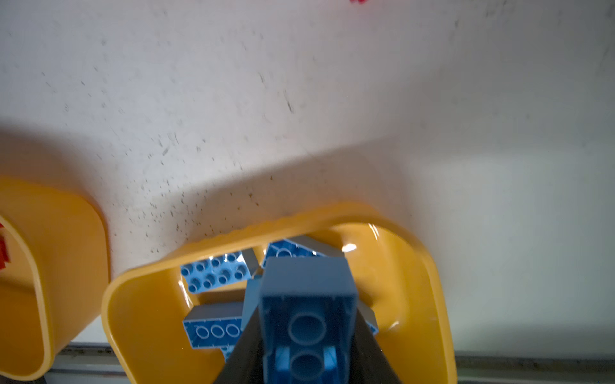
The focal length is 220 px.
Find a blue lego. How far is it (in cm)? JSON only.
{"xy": [218, 271], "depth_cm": 19.2}
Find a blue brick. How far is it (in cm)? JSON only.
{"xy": [212, 323], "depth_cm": 20.7}
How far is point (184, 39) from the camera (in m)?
0.175
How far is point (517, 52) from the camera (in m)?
0.150
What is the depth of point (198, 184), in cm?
20.2
